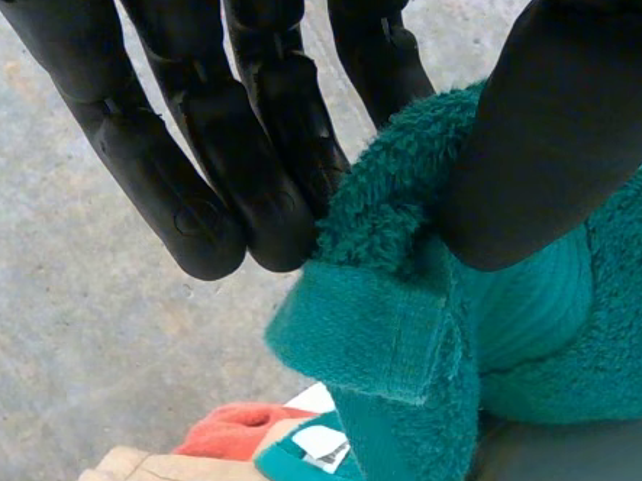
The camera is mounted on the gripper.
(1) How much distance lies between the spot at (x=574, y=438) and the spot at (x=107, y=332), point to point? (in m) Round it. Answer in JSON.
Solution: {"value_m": 0.48}
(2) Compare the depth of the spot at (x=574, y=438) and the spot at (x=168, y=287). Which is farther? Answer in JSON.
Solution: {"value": "spot at (x=168, y=287)"}
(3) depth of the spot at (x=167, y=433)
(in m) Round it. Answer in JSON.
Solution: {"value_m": 0.61}
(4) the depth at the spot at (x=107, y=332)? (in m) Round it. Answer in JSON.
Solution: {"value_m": 0.60}
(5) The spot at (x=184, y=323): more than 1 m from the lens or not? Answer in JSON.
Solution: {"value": false}
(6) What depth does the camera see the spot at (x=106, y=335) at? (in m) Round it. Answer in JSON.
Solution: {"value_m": 0.60}
